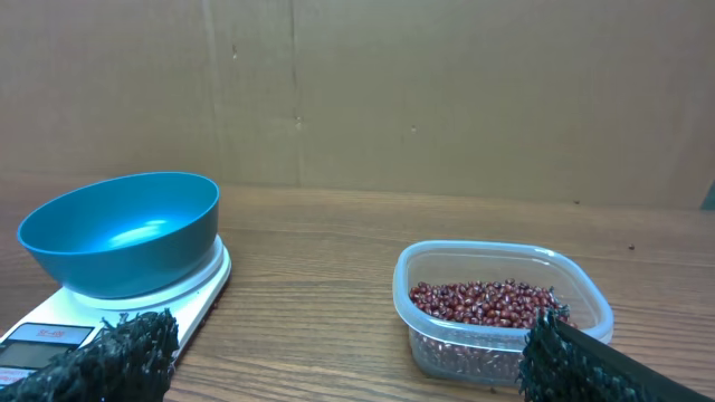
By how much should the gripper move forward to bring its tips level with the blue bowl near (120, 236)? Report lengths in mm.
276
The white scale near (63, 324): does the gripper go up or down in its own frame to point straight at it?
down
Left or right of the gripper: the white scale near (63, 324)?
left
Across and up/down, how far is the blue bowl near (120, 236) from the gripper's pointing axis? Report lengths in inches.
10.4 left, 5.3 down
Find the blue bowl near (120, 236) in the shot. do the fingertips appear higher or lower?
lower
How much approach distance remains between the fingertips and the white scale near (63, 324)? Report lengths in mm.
169
